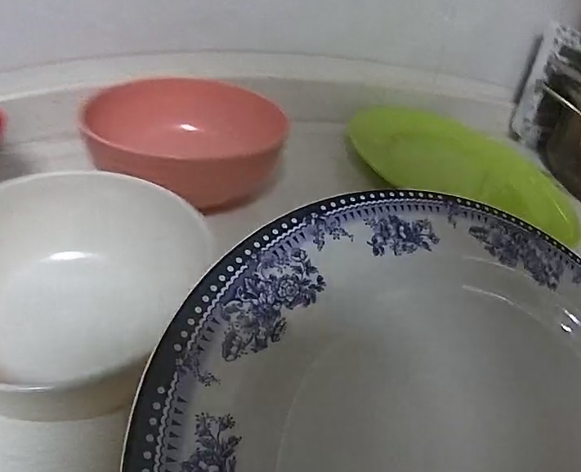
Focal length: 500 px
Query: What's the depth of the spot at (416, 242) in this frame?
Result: 0.178 metres.
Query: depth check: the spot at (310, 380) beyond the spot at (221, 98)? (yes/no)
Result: No.
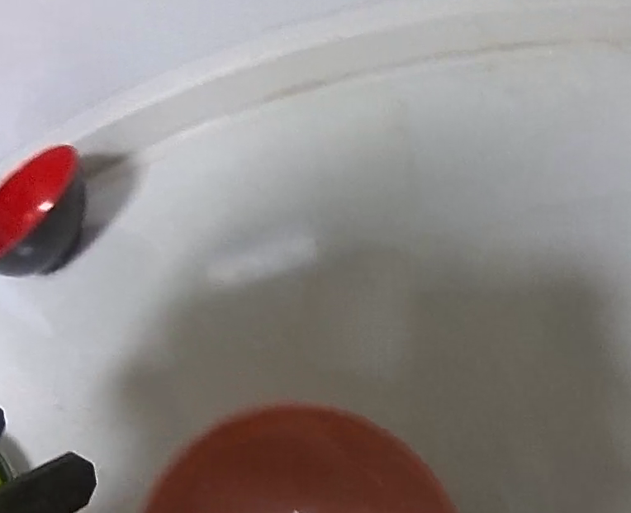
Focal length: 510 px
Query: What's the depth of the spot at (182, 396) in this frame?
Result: 0.252 metres.
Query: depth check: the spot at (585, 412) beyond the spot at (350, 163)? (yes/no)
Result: No.
